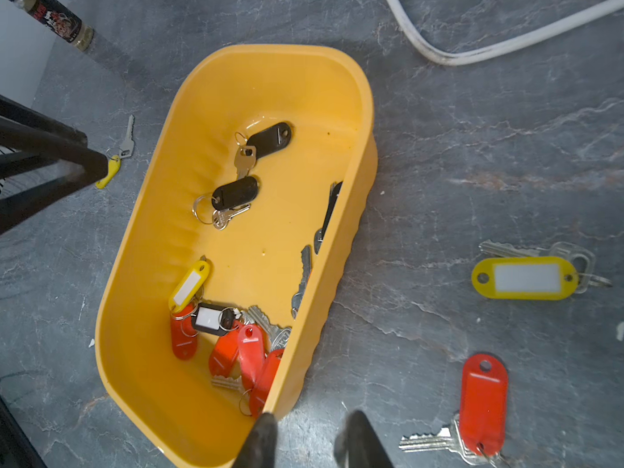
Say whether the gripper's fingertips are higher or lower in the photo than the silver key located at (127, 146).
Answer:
lower
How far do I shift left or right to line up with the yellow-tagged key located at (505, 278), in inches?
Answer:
right by 4.3 inches
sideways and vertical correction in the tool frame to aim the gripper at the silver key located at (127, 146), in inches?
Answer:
left by 8.8 inches, then up by 1.1 inches
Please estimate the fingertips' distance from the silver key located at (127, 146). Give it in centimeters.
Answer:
38.1 centimeters
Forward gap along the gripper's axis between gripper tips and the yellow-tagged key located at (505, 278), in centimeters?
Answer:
8.4 centimeters
